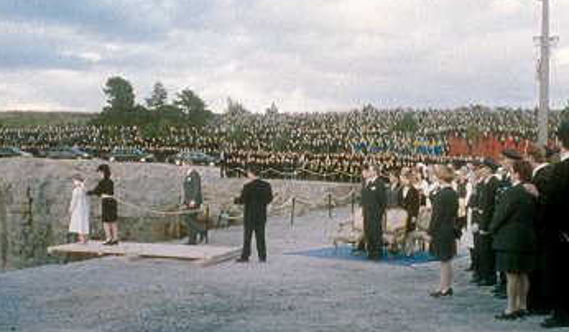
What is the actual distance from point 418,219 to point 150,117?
4526 centimetres

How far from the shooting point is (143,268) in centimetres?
1280

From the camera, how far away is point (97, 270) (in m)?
12.5

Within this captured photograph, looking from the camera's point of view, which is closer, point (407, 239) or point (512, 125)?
point (407, 239)

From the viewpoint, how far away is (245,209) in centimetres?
1378

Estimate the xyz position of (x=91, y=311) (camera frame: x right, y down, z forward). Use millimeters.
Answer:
(-2274, 1710, 8823)

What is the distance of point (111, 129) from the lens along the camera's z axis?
5124 cm

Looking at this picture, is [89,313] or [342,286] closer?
[89,313]

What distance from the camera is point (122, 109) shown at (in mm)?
61015

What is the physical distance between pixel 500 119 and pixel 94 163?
35.7 meters

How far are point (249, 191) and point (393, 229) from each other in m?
3.08

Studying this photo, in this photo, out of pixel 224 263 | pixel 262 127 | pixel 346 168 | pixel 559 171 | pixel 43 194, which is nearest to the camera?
pixel 559 171

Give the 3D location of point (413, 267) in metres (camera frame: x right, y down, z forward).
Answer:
(2.26, 1.78, 13.43)

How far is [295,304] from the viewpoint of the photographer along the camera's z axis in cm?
934

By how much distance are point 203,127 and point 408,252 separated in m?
42.7

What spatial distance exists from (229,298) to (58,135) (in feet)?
141

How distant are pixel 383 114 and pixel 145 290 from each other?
161 feet

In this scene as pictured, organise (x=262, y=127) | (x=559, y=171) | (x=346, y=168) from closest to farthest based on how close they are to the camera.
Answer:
(x=559, y=171) → (x=346, y=168) → (x=262, y=127)

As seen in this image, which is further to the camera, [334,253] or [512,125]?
[512,125]

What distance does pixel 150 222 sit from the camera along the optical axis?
22527mm

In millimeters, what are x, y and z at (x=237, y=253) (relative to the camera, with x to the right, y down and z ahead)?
(-900, 1687, 14564)

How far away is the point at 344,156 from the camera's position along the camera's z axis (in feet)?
110

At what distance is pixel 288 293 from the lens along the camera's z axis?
33.5ft
